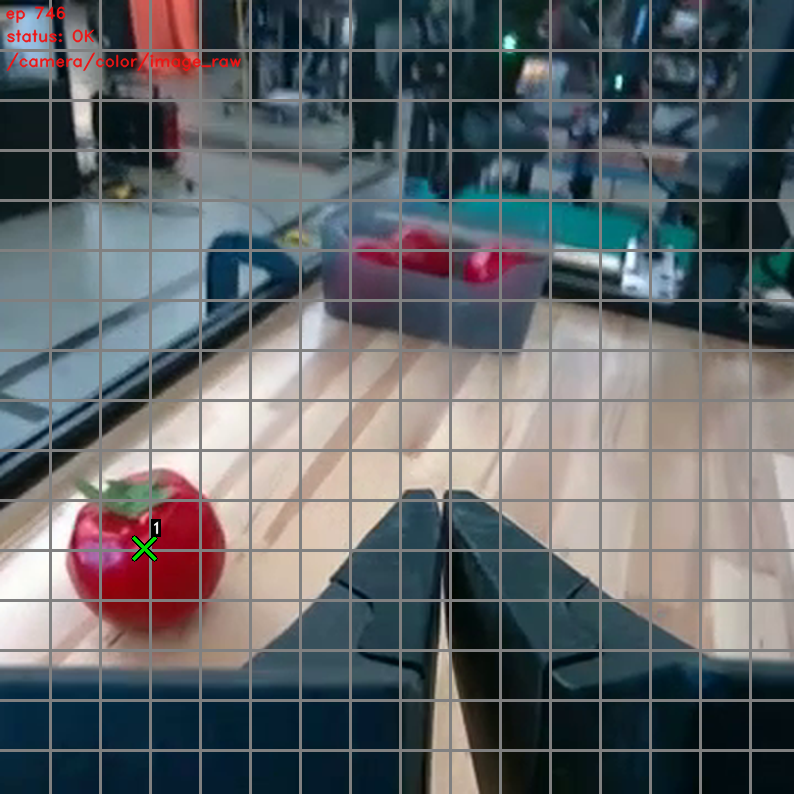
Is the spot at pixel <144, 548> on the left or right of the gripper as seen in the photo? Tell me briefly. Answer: Left, that's it.
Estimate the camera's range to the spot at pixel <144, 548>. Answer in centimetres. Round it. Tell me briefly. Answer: Looks like 29 cm.
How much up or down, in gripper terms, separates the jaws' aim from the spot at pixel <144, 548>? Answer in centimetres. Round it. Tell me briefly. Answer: The spot at pixel <144, 548> is 10 cm down.
